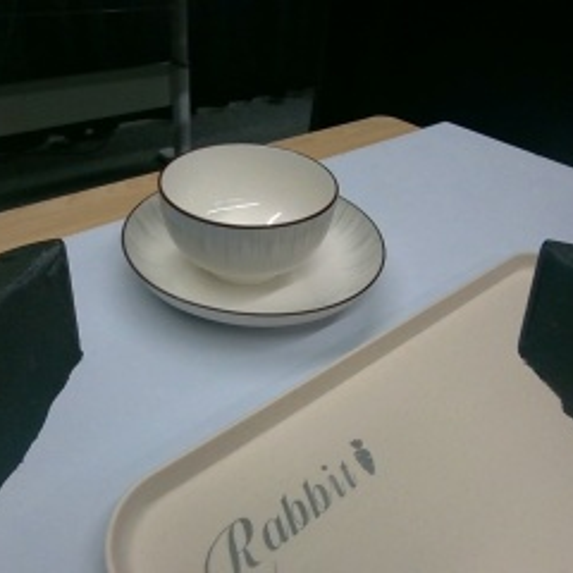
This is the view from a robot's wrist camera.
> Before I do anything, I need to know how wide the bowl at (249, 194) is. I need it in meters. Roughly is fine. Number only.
0.10
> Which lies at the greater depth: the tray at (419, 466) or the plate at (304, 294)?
plate
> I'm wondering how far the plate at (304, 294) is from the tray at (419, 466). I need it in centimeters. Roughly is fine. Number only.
14
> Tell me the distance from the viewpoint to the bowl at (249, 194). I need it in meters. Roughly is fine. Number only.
0.38
